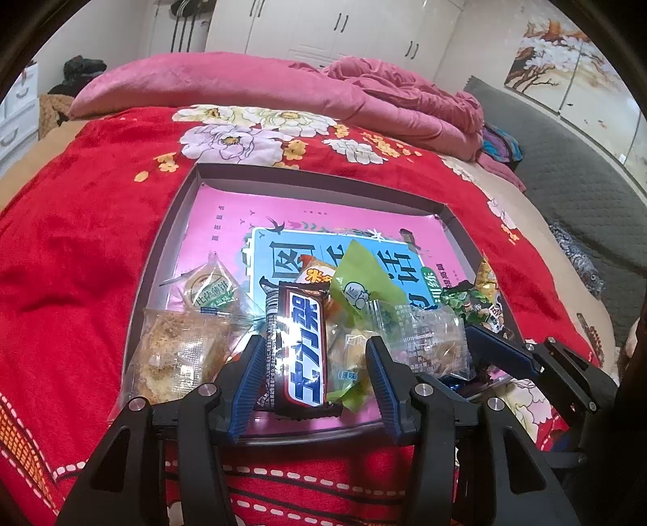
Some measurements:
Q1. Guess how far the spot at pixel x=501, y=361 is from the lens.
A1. 11.8 centimeters

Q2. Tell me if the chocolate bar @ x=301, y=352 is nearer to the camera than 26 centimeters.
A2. yep

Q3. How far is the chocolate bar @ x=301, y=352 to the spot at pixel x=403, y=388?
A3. 4.7 centimeters

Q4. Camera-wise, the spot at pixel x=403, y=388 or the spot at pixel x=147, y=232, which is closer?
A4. the spot at pixel x=403, y=388

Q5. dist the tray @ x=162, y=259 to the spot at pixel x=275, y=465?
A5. 14.6 centimeters

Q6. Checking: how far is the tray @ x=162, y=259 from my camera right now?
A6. 14.7 centimeters

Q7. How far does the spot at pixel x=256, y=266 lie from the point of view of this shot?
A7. 18.5 centimeters

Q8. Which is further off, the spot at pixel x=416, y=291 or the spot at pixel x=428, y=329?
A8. the spot at pixel x=416, y=291

